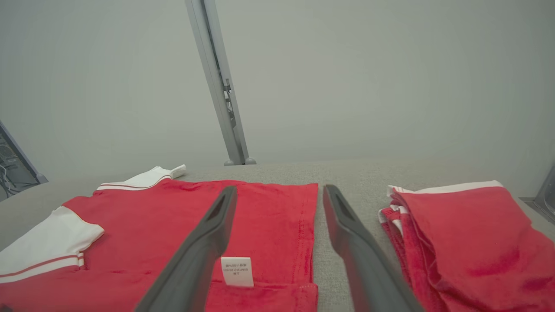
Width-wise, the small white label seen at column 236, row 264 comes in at one inch.
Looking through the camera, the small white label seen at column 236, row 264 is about seven inches away.
